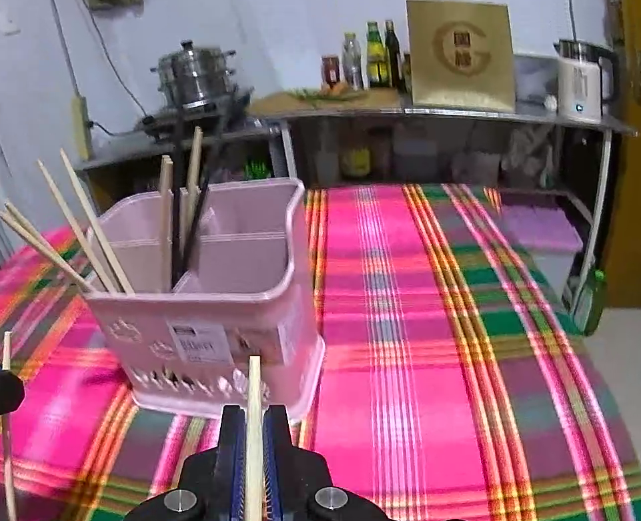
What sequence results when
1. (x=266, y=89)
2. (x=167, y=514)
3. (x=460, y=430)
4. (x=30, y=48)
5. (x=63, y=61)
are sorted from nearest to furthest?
(x=167, y=514), (x=460, y=430), (x=30, y=48), (x=63, y=61), (x=266, y=89)

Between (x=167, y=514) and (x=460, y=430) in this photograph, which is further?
(x=460, y=430)

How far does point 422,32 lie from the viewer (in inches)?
37.97

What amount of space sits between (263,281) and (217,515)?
20.1cm

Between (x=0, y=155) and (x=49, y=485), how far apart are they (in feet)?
3.730

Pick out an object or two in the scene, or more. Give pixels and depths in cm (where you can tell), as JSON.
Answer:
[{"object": "white kettle", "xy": [583, 80]}, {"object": "steel counter", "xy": [453, 112], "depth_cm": 103.5}]

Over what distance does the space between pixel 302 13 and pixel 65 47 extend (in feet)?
2.817

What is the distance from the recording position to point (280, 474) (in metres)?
0.081

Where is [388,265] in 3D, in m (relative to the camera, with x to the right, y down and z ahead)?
(0.072, 0.004, 0.432)

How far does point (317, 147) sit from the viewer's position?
147.0 cm

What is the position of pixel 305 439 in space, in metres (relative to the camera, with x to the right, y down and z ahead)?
(-0.008, 0.117, 0.254)

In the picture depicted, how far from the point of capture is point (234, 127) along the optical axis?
117.5 cm

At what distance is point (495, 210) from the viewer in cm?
56.2

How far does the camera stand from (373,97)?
46.24 inches

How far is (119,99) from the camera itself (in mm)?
1431

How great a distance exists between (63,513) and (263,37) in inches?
62.41

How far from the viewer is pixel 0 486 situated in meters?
0.210

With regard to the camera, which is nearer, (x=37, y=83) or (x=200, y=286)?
(x=200, y=286)
